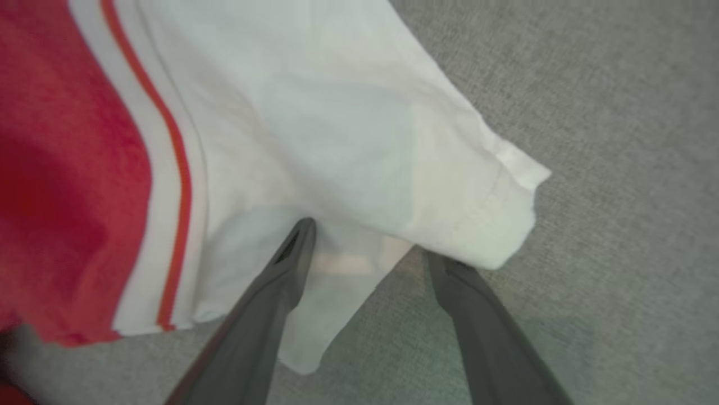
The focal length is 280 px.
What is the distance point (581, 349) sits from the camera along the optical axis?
0.316 feet

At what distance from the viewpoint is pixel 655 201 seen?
88 millimetres

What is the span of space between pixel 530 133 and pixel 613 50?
0.037 meters

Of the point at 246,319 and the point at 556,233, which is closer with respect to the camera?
the point at 246,319

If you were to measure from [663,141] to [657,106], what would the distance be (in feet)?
0.038

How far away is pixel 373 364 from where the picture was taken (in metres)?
0.096

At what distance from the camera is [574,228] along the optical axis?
0.089 m

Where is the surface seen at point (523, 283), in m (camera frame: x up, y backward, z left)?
(-0.027, -0.092, -0.055)

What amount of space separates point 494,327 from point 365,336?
45 millimetres

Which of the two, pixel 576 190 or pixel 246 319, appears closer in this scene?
pixel 246 319

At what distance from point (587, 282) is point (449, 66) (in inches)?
3.38

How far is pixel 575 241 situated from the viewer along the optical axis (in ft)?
0.294

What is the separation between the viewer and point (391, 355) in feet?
0.314

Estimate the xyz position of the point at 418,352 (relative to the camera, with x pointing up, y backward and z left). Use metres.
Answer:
(-0.052, -0.095, -0.021)

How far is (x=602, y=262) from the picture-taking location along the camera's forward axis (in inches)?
3.58

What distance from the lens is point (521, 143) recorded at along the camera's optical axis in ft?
0.276

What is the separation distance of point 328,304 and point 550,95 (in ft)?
0.320

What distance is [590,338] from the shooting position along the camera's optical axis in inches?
3.77

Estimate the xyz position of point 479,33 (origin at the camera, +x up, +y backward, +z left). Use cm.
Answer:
(5.0, -7.9, -3.5)

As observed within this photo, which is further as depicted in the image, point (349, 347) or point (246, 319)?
point (349, 347)

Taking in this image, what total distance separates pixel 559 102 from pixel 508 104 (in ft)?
0.054
